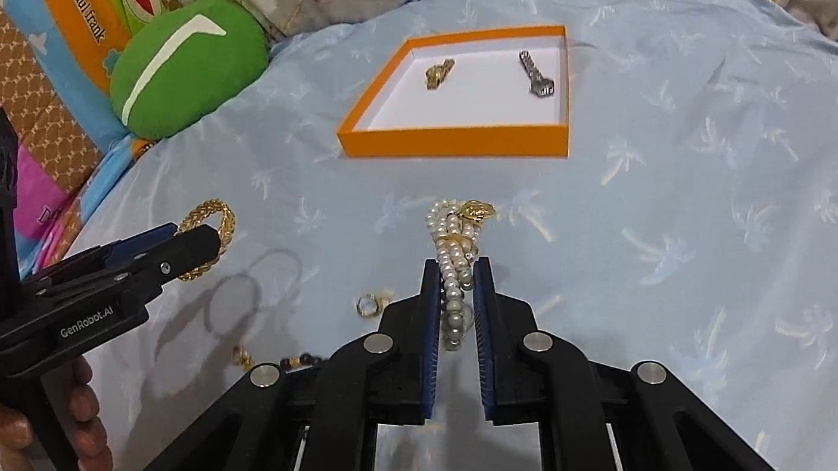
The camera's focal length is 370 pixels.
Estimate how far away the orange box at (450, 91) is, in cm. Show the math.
Physical span ≈ 21.3 cm
Opposite edges: (364, 91), (568, 91)
Apparent span = 568 − 364 = 204 px
Depth = focal length × physical span ÷ apparent span = 370 × 21.3 ÷ 204 = 38.6 cm
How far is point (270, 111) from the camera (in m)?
0.471
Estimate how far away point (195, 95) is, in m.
0.533
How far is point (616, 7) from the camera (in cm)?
40.7
